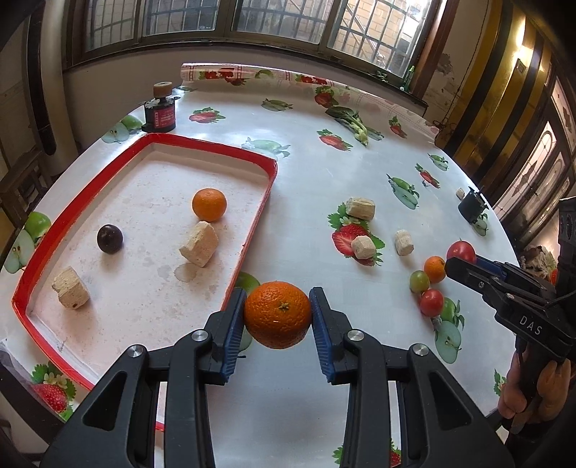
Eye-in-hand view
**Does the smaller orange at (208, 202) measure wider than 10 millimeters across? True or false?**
true

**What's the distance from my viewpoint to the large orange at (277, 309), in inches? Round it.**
4 inches

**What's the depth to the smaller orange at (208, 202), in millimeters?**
206 millimeters

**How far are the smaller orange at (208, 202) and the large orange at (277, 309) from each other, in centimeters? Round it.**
14 centimeters

